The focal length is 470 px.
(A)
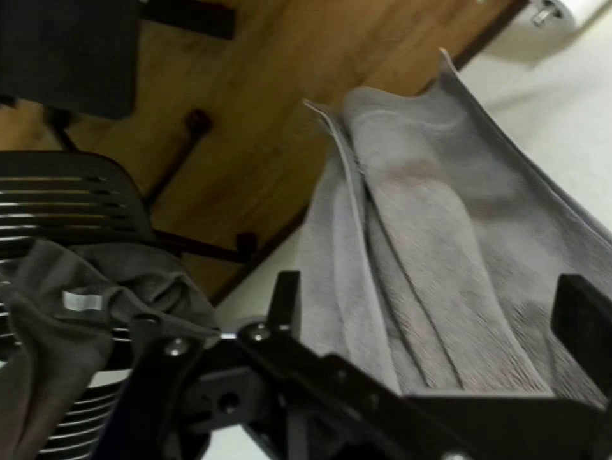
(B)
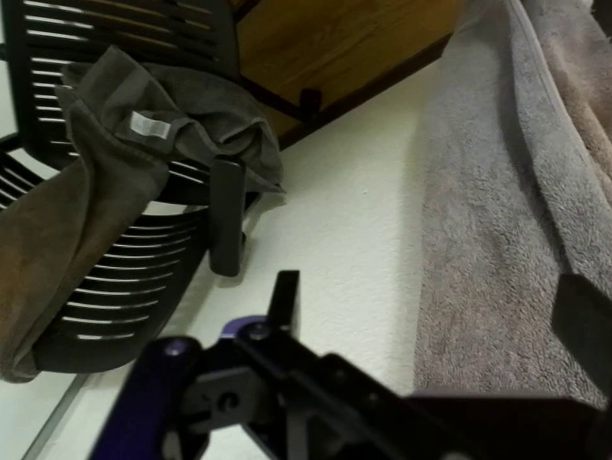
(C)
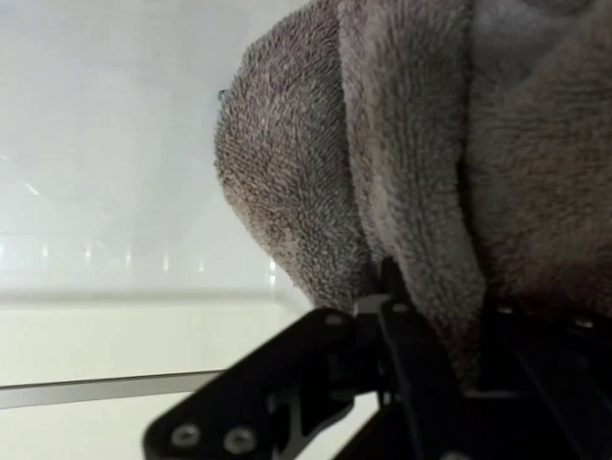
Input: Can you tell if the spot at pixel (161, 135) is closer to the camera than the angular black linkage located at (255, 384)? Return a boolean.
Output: False
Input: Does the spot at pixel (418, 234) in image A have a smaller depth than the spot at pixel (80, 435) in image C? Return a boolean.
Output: True
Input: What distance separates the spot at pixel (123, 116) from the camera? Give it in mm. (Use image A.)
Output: 599 millimetres
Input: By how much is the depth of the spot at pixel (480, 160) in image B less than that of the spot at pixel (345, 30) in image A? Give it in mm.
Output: 829 millimetres
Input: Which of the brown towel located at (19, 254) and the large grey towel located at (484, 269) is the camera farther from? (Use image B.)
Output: The brown towel
